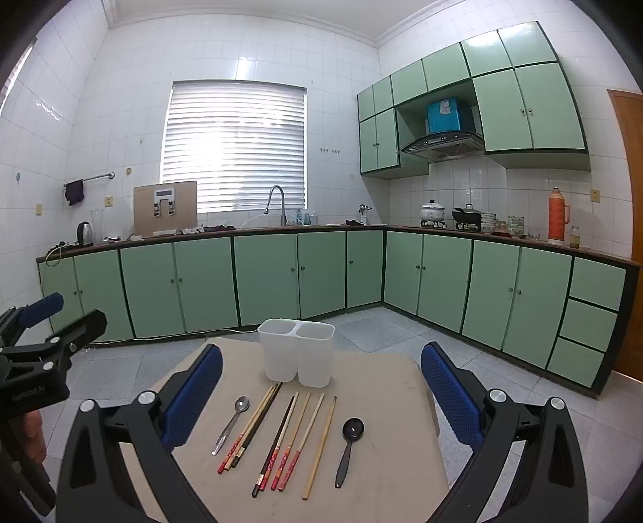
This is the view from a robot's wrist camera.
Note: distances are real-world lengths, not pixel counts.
Estimate the distance that separates the point at 310,178 and the point at 451,388.
Answer:
8.3 feet
What's the depth of the point at 144,161 in this frame?
Answer:
5.3 feet
Can you tell me whether the point at 451,388 or the point at 320,485 is closer to the camera?
Answer:
the point at 451,388
How far off is the point at 368,81 from whoever took this picture?
Answer:
8.0 feet
How far off is the point at 366,246 from whoever took this picture?
Answer:
7.2 feet
Depth reading at the point at 421,120?
Answer:
6.9 feet
how far away is the point at 310,178 from the camera in this shot
Answer:
7.9 feet
